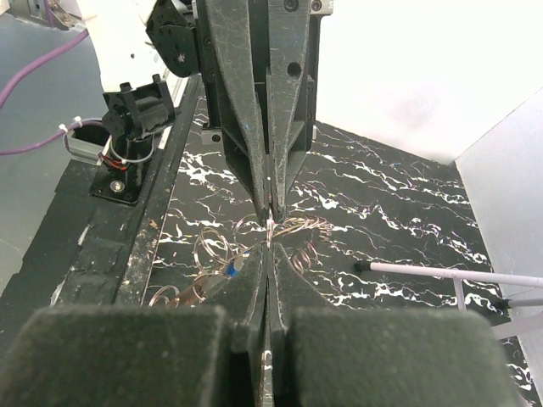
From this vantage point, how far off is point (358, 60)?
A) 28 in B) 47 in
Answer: A
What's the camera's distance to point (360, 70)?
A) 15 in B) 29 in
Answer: B
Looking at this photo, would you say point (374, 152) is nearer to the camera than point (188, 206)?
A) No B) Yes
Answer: A
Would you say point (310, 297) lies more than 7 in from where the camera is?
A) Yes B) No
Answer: B
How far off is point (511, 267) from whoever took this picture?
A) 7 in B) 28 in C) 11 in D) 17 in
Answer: B
